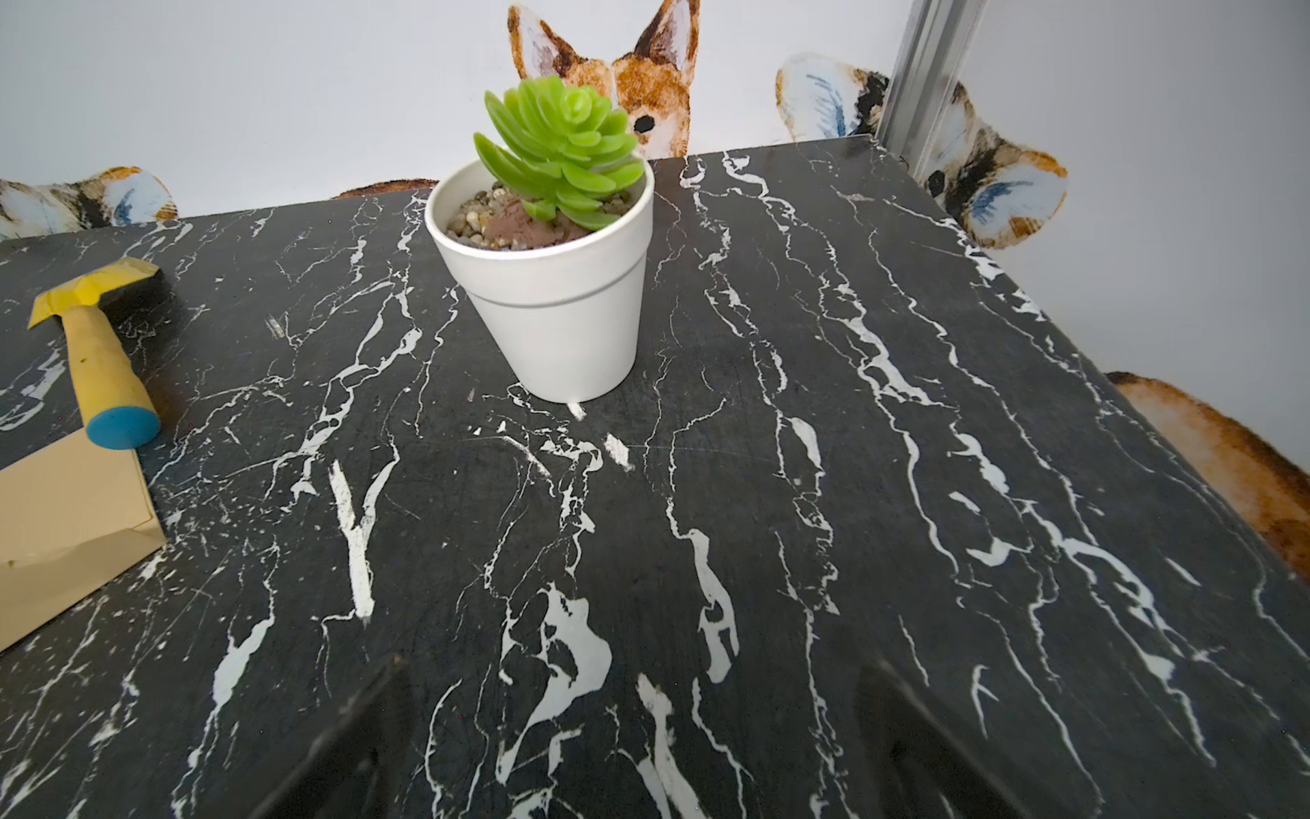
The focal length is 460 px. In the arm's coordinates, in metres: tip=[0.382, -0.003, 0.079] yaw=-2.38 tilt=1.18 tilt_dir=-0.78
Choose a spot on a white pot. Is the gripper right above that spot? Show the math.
White pot: pixel (560, 282)
Going straight down, the gripper lands at: (652, 733)
Offset right in the image ≈ -0.028 m
Offset up in the image ≈ 0.120 m
Image right, in the arm's axes = (cos(yaw), sin(yaw)) = (cos(-2.38), sin(-2.38)) = (-0.724, -0.690)
Image up, in the arm's axes = (-sin(yaw), cos(yaw)) = (0.690, -0.724)
Move = offset right × image right + offset up × image up = -0.028 × (-0.724, -0.690) + 0.120 × (0.690, -0.724) = (0.103, -0.068) m
Target = tip + move = (0.382, -0.003) + (0.103, -0.068) = (0.485, -0.071) m
Distance to move = √(0.103² + (-0.068)²) = 0.123 m
Lined up (within 0.02 m)? 0.123 ≥ 0.02, so no
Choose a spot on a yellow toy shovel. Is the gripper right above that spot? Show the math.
Yellow toy shovel: pixel (101, 347)
Going straight down, the gripper lands at: (652, 733)
Offset right in the image ≈ -0.280 m
Offset up in the image ≈ 0.154 m
Image right, in the arm's axes = (cos(yaw), sin(yaw)) = (cos(-2.38), sin(-2.38)) = (-0.724, -0.690)
Image up, in the arm's axes = (-sin(yaw), cos(yaw)) = (0.690, -0.724)
Move = offset right × image right + offset up × image up = -0.280 × (-0.724, -0.690) + 0.154 × (0.690, -0.724) = (0.309, 0.082) m
Target = tip + move = (0.382, -0.003) + (0.309, 0.082) = (0.691, 0.079) m
Distance to move = √(0.309² + 0.082²) = 0.320 m
Lined up (within 0.02 m)? 0.320 ≥ 0.02, so no
